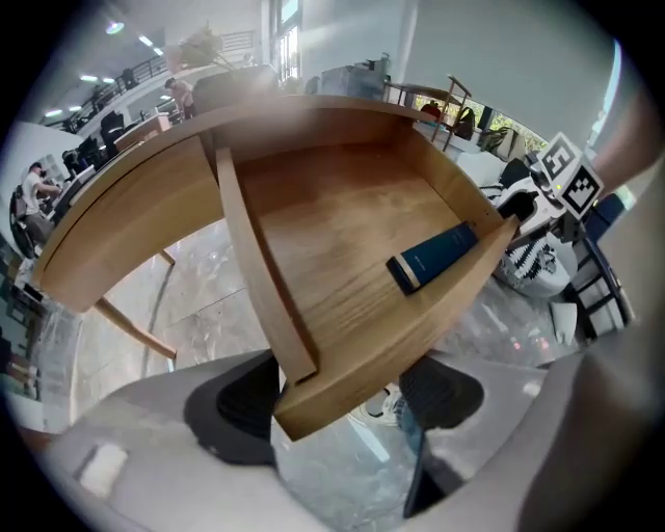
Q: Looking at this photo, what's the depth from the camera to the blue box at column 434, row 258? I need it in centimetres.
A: 16.4 centimetres
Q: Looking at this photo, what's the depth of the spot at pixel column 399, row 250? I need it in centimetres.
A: 18.5 centimetres
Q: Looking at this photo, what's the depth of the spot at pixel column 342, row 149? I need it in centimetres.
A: 25.0 centimetres
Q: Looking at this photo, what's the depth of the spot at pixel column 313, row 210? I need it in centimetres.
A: 18.4 centimetres
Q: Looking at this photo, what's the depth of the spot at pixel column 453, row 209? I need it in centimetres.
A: 24.1 centimetres
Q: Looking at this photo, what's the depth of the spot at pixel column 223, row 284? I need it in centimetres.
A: 47.0 centimetres
